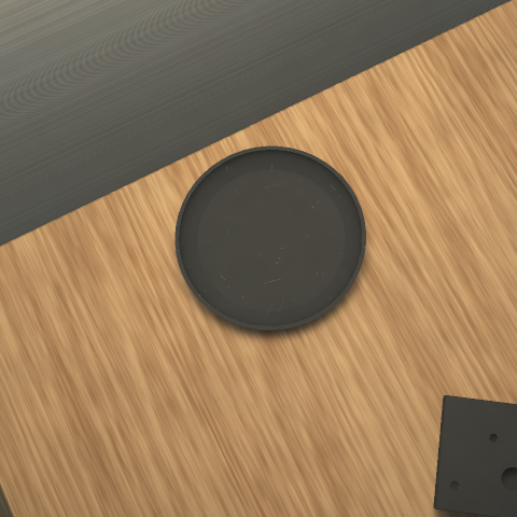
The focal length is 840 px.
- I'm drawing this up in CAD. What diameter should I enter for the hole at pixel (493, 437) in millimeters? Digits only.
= 6
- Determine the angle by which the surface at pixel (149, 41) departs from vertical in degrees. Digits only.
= 0
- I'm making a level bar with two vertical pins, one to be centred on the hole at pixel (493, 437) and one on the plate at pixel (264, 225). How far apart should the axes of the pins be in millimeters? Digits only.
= 241
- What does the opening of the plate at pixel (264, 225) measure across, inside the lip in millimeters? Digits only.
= 152
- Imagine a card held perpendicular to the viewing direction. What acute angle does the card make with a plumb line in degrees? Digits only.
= 75
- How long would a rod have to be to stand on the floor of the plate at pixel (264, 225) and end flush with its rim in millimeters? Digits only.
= 11
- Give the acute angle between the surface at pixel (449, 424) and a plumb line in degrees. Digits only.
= 89
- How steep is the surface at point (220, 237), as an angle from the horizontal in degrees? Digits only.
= 0
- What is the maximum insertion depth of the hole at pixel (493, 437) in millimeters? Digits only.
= 5
